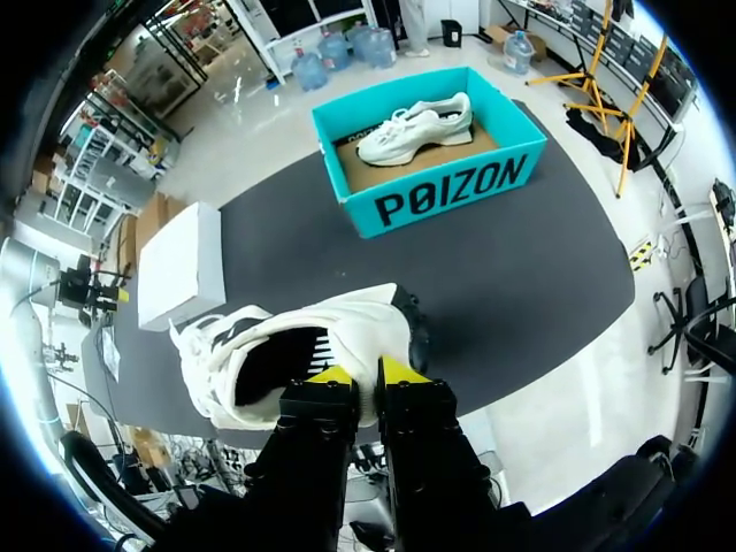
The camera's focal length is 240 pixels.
Q1. How far from the camera would you say the spot at <350, 340> is, in m?
A1. about 0.114 m

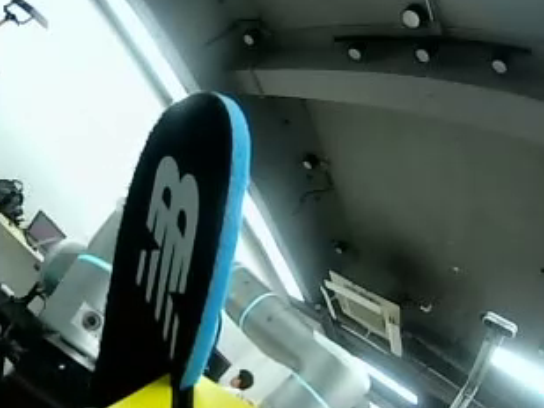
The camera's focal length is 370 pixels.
Q2. How far from the camera would you say the spot at <198, 78> is, in m?
A2. about 3.432 m

